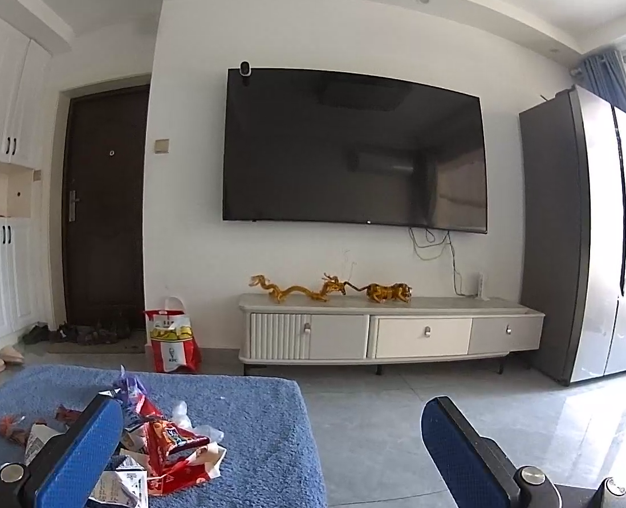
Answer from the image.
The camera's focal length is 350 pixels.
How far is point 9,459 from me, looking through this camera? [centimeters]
That's 27.0 cm.

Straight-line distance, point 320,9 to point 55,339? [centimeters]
I'd say 292.9 cm.

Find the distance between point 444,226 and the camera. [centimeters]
The camera is 198.6 cm from point 444,226.

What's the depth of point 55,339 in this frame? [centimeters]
Approximately 199.3 cm.

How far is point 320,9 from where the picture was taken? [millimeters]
The depth is 1895 mm.

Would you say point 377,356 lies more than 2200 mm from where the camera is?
No

